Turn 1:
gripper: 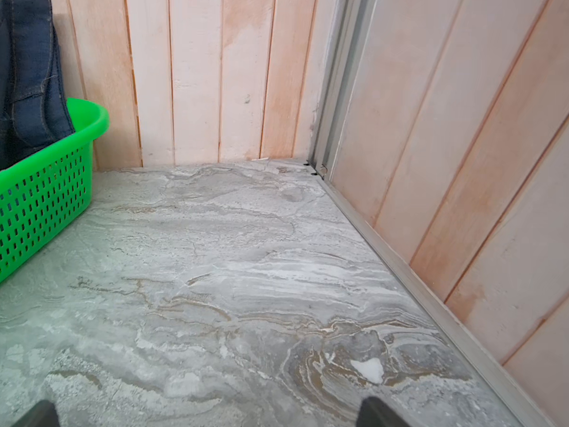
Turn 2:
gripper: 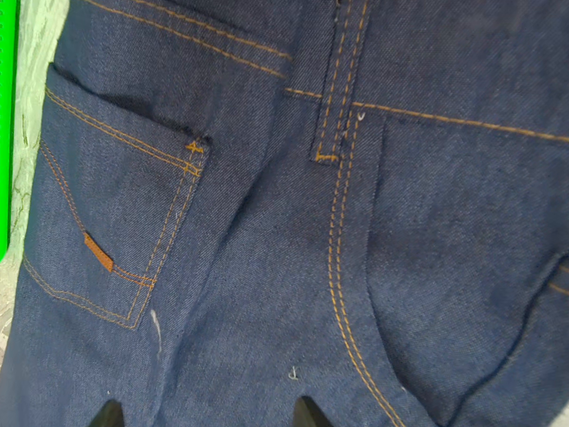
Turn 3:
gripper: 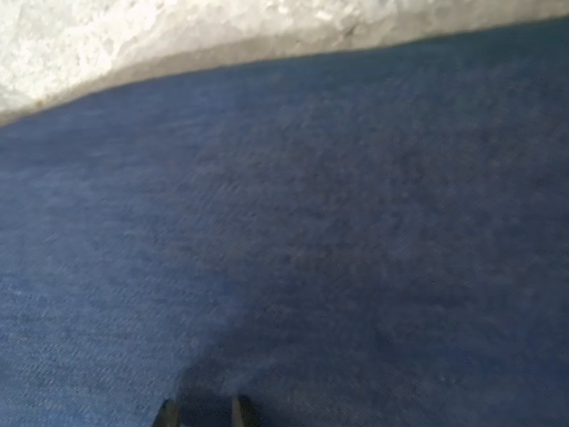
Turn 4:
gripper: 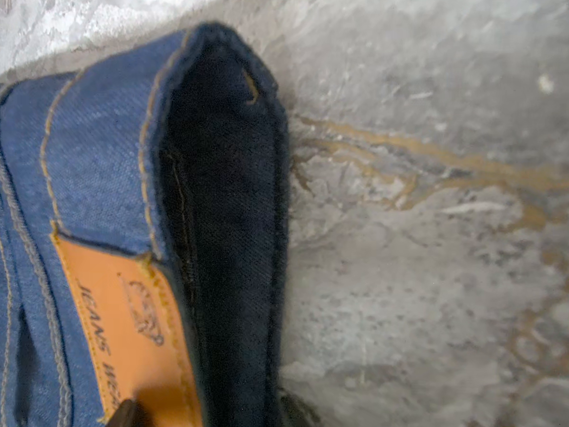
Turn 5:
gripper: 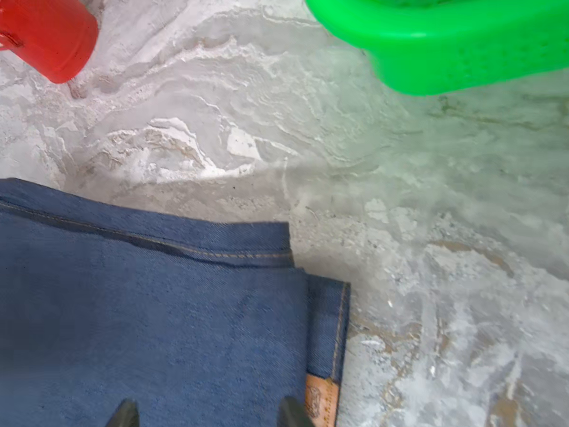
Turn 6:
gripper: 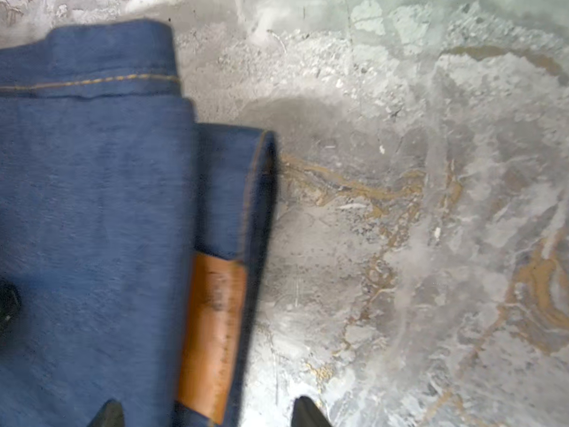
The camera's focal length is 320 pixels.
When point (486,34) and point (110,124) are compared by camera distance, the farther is point (486,34).
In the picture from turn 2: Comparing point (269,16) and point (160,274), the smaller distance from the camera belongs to point (269,16).
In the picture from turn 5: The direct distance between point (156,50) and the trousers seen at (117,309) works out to ten inches.
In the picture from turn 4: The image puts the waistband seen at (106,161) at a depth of three inches.
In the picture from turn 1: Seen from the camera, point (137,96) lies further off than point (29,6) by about four inches.
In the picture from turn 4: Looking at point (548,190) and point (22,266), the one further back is point (22,266).
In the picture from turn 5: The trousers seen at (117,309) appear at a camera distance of eight inches.
